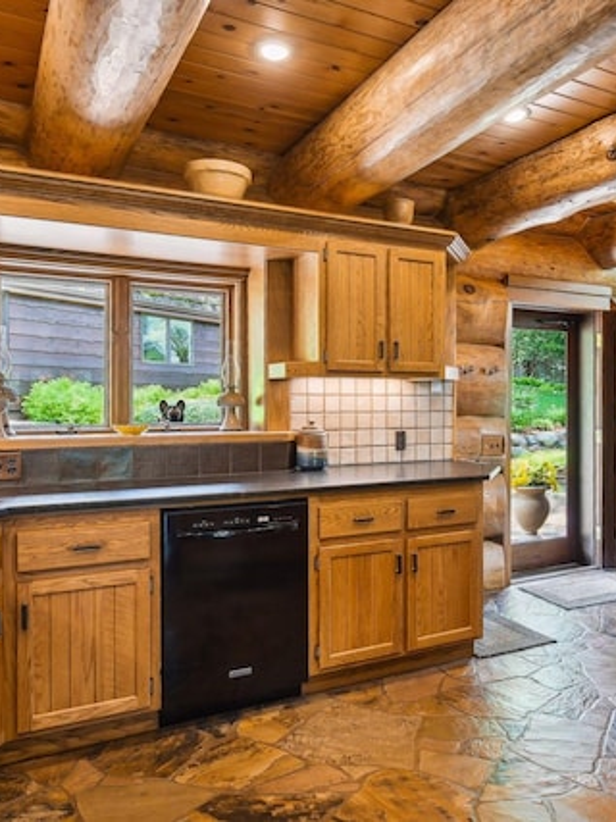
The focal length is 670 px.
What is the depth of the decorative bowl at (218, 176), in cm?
313.3
